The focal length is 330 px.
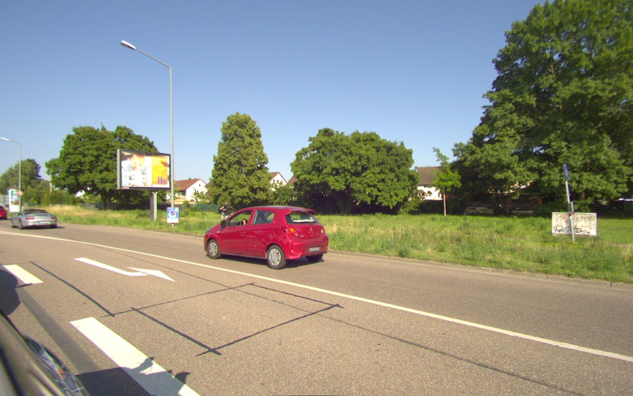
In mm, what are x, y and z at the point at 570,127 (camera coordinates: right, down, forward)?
(21682, -5657, 27507)

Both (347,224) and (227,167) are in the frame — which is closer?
(347,224)

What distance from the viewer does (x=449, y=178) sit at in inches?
1306

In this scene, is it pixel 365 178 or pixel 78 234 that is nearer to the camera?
pixel 78 234

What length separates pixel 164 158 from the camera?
85.2 ft

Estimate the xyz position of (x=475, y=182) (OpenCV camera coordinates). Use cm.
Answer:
(1926, -158, 3860)

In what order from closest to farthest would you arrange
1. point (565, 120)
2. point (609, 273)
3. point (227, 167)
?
point (609, 273), point (565, 120), point (227, 167)

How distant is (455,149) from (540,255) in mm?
28649

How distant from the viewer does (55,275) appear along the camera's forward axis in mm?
7054

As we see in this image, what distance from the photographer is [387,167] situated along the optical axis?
3659cm

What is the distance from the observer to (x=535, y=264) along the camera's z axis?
7.34m

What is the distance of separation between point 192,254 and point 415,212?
38278 millimetres

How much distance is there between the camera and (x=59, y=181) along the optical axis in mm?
52305

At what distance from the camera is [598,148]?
25667 mm

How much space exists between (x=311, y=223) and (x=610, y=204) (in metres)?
50.0

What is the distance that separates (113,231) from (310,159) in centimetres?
2364

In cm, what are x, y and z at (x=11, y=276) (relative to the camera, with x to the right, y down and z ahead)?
(-634, 163, 696)

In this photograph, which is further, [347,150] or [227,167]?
[227,167]

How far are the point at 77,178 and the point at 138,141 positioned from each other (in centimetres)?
1122

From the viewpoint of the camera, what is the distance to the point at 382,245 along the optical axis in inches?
386

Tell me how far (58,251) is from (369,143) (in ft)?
105

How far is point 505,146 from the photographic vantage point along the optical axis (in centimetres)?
3129

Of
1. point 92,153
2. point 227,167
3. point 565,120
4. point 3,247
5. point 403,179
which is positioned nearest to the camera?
point 3,247
